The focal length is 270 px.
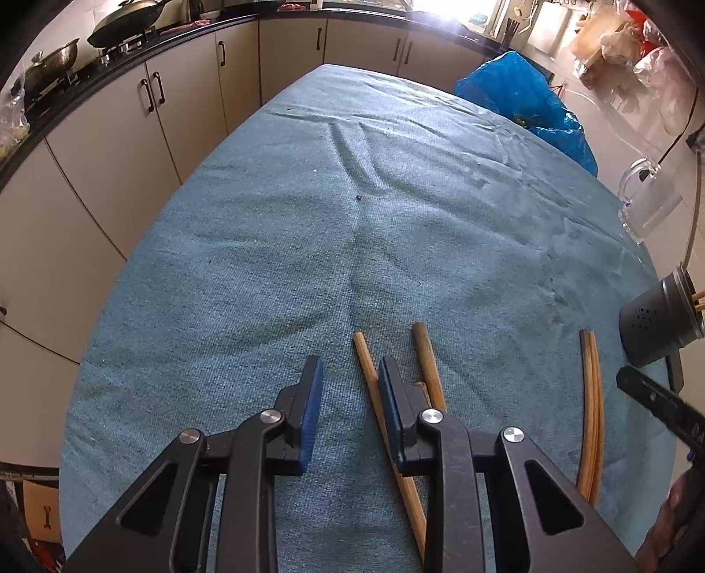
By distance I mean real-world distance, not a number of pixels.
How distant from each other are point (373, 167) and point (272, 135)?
0.326ft

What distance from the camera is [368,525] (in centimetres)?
9.4

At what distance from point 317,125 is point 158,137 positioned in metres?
0.836

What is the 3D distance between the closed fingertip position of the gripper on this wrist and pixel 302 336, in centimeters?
2.8

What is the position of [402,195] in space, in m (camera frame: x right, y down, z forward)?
(0.039, -0.075, 0.191)

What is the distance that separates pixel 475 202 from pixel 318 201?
0.435 ft

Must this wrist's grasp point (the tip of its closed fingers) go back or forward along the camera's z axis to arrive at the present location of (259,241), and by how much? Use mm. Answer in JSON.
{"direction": "forward", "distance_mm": 25}

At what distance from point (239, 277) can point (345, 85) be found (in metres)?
0.317

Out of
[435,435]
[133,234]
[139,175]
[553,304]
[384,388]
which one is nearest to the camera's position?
[435,435]

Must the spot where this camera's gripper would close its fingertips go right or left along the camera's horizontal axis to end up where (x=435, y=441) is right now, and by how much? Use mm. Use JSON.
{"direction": "right", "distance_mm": 25}

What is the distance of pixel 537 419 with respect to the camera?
0.420 feet

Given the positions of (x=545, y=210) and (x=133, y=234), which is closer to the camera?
(x=545, y=210)

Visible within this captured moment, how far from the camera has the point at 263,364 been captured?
0.408 ft

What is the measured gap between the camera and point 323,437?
0.371 feet

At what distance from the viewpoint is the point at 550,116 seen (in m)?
0.457

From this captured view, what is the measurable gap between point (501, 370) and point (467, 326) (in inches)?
1.39

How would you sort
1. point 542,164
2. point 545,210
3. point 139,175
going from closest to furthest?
1. point 545,210
2. point 542,164
3. point 139,175

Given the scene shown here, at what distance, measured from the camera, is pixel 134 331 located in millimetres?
116

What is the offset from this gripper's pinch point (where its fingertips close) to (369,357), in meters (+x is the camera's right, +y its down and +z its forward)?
(0.010, -0.004, 0.002)

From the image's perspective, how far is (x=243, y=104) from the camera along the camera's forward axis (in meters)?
1.062

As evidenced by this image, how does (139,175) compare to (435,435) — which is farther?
(139,175)

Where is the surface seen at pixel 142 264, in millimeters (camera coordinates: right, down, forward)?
(-132, -19, 135)

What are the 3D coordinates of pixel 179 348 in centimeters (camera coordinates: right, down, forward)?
(-8.9, 2.8, 11.9)

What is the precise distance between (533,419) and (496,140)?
0.333 m

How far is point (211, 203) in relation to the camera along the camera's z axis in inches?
6.44

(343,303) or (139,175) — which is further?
(139,175)

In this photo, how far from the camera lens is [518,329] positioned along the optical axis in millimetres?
155
